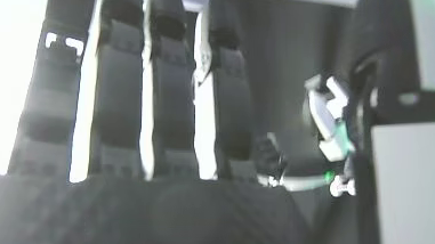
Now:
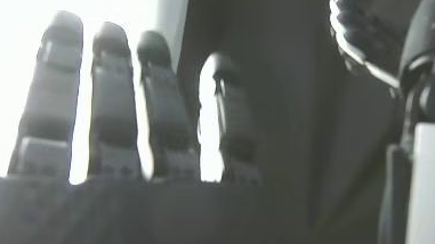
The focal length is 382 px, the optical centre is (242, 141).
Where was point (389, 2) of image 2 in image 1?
[290, 104]
